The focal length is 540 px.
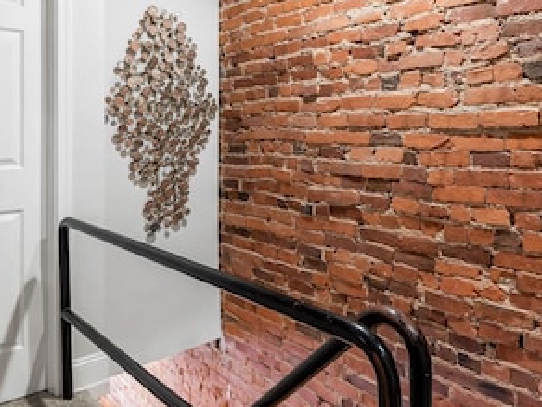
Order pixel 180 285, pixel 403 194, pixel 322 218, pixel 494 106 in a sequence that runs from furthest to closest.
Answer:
pixel 180 285, pixel 322 218, pixel 403 194, pixel 494 106

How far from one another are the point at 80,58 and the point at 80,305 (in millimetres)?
1169

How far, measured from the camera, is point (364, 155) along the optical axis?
247 cm

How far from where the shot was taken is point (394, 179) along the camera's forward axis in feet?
7.67

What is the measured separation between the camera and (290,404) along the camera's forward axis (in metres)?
3.10

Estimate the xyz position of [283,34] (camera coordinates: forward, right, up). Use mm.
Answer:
(2853, 73, 902)

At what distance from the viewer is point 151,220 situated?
121 inches

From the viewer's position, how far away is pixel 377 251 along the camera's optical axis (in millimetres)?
2449

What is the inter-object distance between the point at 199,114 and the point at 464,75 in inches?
65.8

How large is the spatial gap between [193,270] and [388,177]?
1119mm

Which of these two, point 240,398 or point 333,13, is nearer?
point 333,13

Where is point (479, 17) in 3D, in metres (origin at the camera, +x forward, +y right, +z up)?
(1.95, 0.78, 0.69)

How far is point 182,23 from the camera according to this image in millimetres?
3123

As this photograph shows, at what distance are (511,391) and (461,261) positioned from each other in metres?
0.50

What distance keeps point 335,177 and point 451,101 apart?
0.74m

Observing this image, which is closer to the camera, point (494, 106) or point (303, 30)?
point (494, 106)

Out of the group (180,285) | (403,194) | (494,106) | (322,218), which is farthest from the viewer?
(180,285)

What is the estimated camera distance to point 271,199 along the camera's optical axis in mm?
3006

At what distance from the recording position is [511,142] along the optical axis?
1.89 meters

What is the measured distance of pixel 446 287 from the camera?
2.16 m

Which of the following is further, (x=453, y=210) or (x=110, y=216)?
(x=110, y=216)

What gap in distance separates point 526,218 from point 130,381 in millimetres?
2910

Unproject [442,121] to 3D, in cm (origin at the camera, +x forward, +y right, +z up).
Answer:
(212, 69, 33)
